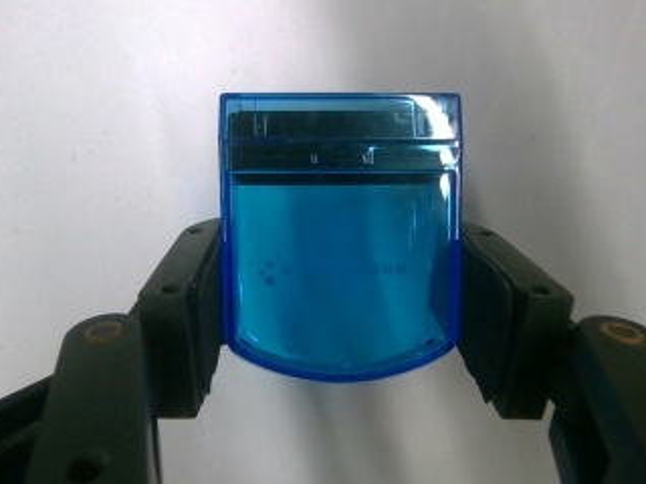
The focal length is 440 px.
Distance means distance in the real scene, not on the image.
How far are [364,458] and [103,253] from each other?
105 millimetres

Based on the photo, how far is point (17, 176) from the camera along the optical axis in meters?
0.14

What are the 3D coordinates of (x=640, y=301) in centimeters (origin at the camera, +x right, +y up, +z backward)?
(9.8, -1.8, -14.0)

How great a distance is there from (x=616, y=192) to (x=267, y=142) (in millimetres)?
117

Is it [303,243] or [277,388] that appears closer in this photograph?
[303,243]

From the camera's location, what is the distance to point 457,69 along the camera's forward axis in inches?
5.62

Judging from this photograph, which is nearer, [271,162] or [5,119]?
[271,162]

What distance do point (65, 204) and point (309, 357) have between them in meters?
0.10

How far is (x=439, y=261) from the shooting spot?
0.09 meters

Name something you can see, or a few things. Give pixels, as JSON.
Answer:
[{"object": "clear blue plastic box", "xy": [338, 251]}]

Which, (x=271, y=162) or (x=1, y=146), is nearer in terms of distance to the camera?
(x=271, y=162)

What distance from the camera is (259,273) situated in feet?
0.29

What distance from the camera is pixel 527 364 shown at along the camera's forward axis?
7.6 cm

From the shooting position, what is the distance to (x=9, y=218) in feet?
0.45

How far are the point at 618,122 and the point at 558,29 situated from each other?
3.5 cm

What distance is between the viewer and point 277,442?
0.14m

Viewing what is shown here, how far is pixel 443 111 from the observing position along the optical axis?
0.287 feet

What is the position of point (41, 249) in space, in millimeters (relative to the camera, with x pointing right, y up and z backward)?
(-92, -2, -137)
